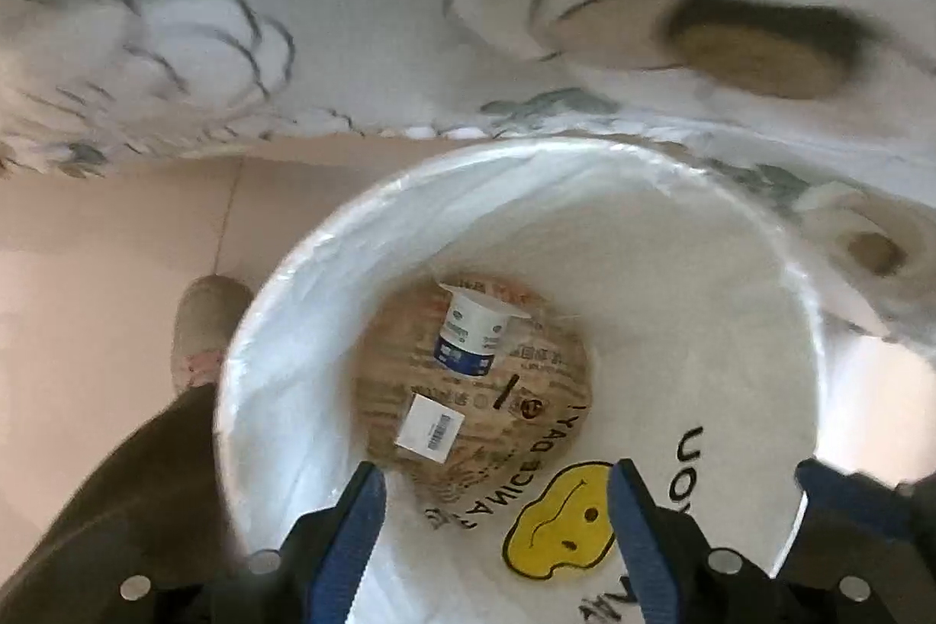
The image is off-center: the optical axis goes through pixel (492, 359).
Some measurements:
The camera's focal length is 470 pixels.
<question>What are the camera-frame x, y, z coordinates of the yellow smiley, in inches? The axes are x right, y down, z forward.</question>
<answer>(1.7, 4.6, 12.0)</answer>
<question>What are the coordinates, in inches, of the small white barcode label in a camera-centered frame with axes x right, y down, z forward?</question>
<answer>(-2.3, 2.3, 14.6)</answer>
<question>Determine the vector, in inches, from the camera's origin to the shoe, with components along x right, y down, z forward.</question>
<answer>(-9.5, -0.8, 12.9)</answer>
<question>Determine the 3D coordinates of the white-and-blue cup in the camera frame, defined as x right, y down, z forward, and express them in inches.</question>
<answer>(-0.9, -0.7, 15.2)</answer>
